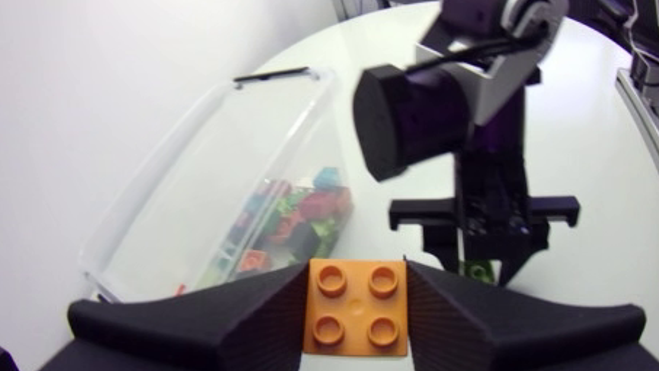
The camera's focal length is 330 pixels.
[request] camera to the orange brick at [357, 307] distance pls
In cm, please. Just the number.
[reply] 10.0
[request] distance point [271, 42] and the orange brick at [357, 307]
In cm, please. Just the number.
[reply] 105.4
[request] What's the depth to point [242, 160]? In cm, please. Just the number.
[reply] 44.6
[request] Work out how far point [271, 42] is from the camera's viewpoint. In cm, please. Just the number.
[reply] 100.2
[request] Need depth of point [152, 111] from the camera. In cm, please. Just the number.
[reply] 62.6
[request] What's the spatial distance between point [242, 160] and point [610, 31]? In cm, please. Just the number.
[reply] 130.3
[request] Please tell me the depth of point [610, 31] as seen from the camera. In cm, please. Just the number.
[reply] 77.9
